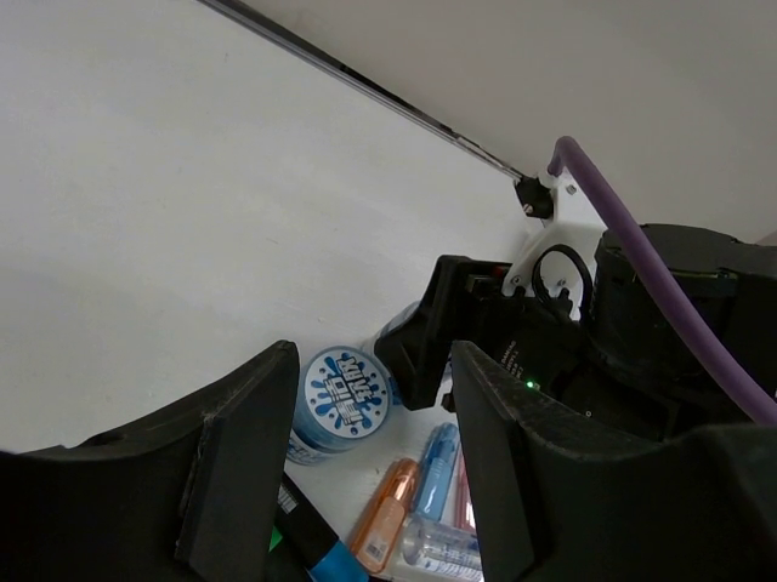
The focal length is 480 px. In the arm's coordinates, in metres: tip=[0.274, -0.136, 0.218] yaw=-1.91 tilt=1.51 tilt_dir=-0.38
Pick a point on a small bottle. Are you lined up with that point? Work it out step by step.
Small bottle: pixel (373, 545)
Going straight down, the gripper lands at: (218, 488)
Error right in the image ≈ 0.105 m
Error up in the image ≈ -0.027 m
Image right, in the arm's axes = (cos(yaw), sin(yaw)) = (cos(-1.91), sin(-1.91)) = (-0.333, -0.943)
Image up, in the arm's axes = (-sin(yaw), cos(yaw)) = (0.943, -0.333)
Move = error right × image right + error up × image up = 0.105 × (-0.333, -0.943) + (-0.027) × (0.943, -0.333) = (-0.060, -0.090) m
Goal = tip + move = (0.274, -0.136) + (-0.060, -0.090) = (0.214, -0.226) m
Length of the move = √((-0.060)² + (-0.090)²) = 0.108 m
Lined up (within 0.02 m)? 0.108 ≥ 0.02, so no
